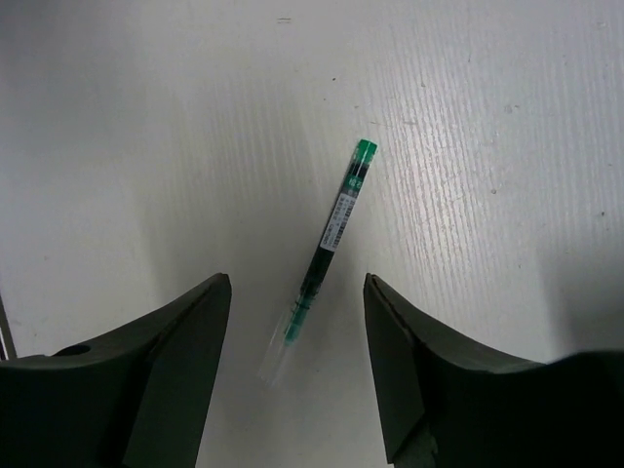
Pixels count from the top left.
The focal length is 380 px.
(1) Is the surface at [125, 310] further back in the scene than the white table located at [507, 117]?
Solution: Yes.
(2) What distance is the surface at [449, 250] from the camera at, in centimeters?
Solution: ~19.8 cm.
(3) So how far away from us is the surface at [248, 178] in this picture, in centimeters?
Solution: ~20.6 cm.
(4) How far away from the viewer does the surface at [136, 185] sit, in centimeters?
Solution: ~21.3 cm.
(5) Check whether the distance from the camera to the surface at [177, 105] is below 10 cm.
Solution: No.
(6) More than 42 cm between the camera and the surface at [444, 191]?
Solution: No.
